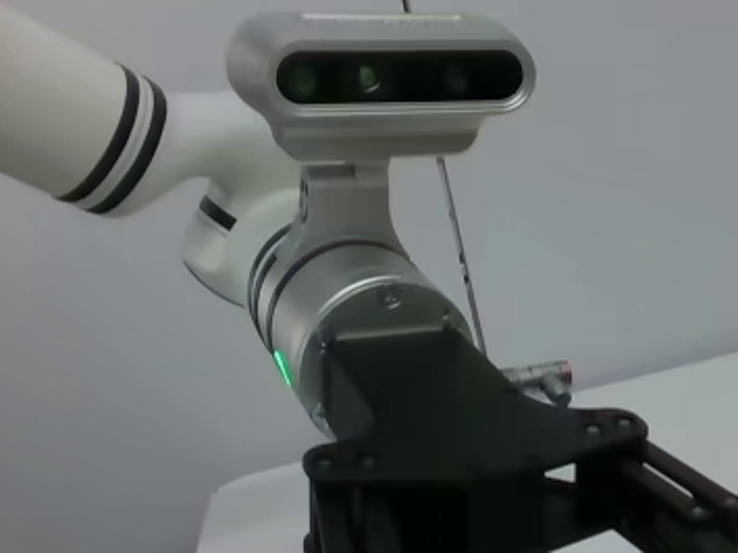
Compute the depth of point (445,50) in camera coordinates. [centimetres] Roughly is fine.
38 cm
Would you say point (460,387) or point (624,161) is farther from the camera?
Point (624,161)
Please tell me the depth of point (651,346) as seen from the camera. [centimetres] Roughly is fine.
83 cm
